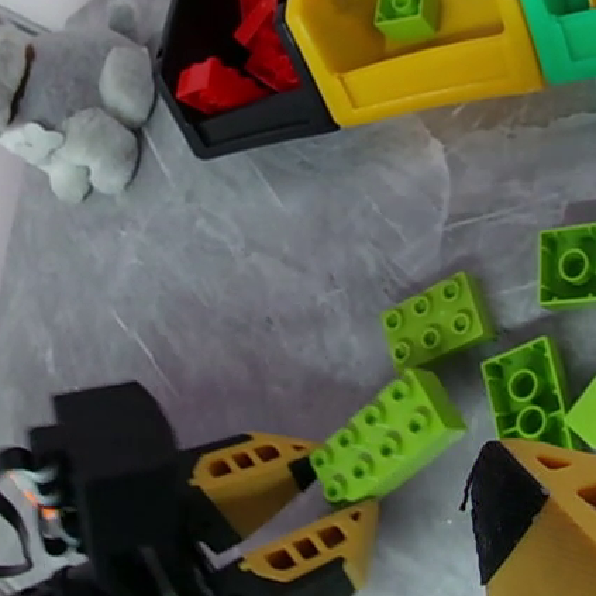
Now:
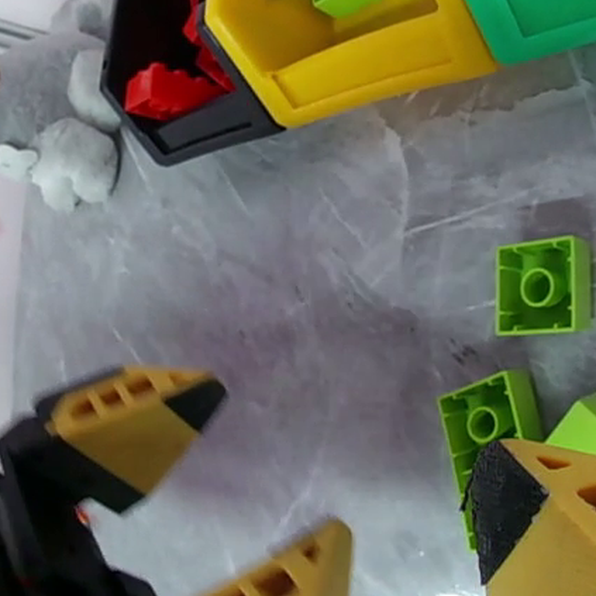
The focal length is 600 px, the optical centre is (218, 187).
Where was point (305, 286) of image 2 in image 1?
[340, 275]
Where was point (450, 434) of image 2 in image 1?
[492, 396]
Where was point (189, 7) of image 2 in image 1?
[241, 15]
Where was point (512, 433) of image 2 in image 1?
[549, 391]
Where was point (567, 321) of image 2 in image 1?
out of view
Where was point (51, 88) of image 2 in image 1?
[84, 76]
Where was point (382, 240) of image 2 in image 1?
[422, 233]
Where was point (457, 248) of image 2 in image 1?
[493, 240]
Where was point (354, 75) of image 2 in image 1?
[417, 82]
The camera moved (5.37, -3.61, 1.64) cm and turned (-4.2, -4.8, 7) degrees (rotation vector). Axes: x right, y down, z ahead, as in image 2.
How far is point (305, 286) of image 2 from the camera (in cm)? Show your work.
Match in image 1: (340, 275)
Lens distortion: small
Without the rotation = (340, 275) rotated by (4.2, 4.8, -7) degrees = (400, 213)
Disparity in x = 400 - 305 = 95 px
Pixels from centre = 400 - 218 = 182 px
Depth = (focal length × move right - pixels from centre × move ahead) / disparity = (600 × 5.37 - 182 × 1.64) / 95 = (3222 - 298.48) / 95 = 2923.52 / 95 = 30.8 cm
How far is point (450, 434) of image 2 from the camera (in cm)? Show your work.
Match in image 1: (492, 396)
Lens distortion: too large to triangulate
Depth ≈ 19.2 cm
